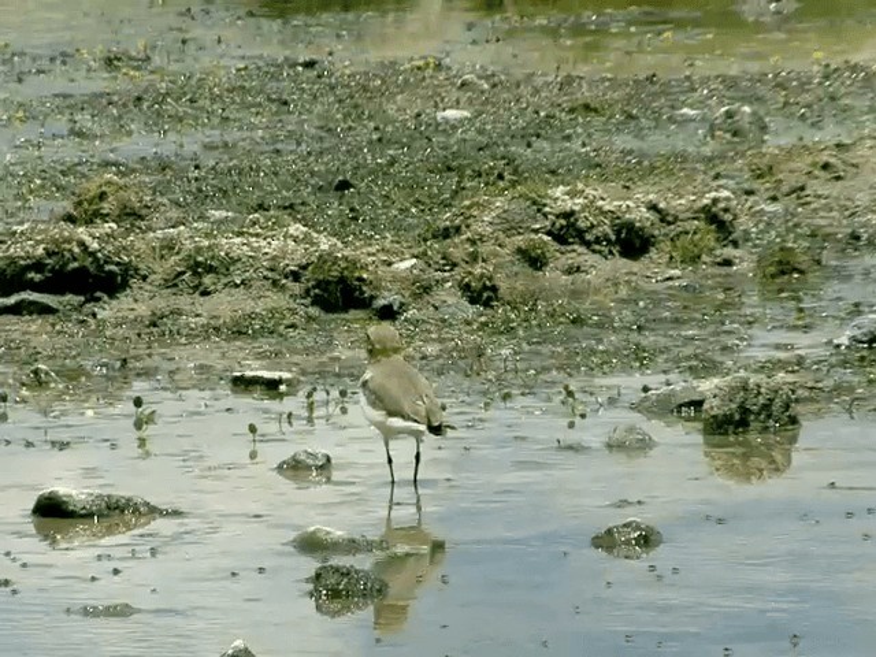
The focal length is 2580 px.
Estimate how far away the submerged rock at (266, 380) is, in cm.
1457.0
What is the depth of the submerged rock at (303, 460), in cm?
1270.3
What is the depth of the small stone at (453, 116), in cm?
2250.8
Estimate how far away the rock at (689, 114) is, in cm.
2220.3
